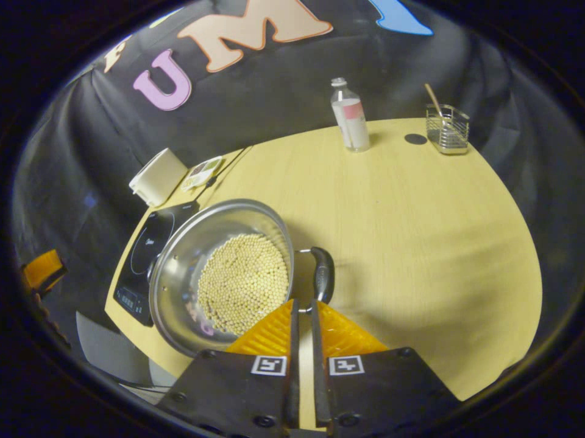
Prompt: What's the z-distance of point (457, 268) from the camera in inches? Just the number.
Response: 7.2

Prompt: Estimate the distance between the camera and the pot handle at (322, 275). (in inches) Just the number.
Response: 7.0

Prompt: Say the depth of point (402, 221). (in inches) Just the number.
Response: 10.4

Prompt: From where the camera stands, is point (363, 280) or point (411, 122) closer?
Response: point (363, 280)

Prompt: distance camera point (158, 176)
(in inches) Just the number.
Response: 23.8

